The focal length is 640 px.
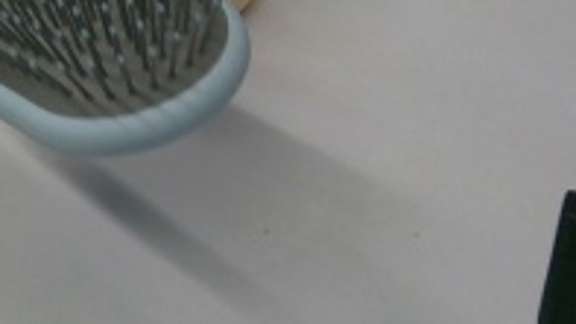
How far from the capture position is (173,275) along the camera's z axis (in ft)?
0.692

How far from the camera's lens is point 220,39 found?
17.7cm

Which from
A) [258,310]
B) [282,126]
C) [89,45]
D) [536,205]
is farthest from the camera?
[282,126]

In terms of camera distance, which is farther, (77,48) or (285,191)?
(285,191)

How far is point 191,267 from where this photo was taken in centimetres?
21.4

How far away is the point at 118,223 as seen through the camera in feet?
0.744

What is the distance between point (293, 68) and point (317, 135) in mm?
48

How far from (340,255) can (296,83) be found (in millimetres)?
97

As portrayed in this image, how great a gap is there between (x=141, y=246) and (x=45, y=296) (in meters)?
0.037

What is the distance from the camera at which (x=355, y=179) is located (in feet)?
0.810

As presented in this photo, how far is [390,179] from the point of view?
247mm

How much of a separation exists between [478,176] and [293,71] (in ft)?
0.306

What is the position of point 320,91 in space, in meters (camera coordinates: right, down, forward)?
(0.013, -0.031, 0.285)

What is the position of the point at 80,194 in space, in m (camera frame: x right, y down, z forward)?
(-0.080, 0.013, 0.237)

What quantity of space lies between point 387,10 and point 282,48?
6.2 centimetres

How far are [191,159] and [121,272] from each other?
0.197ft

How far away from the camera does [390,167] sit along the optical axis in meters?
0.252

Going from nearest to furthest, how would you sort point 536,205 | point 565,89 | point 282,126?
point 536,205, point 282,126, point 565,89

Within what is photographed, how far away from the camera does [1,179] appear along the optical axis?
0.241 meters

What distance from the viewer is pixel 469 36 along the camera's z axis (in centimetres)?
31.7

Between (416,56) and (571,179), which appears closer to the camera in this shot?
(571,179)

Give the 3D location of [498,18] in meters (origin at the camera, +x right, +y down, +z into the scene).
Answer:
(0.098, -0.069, 0.328)

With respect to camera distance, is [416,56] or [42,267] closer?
[42,267]
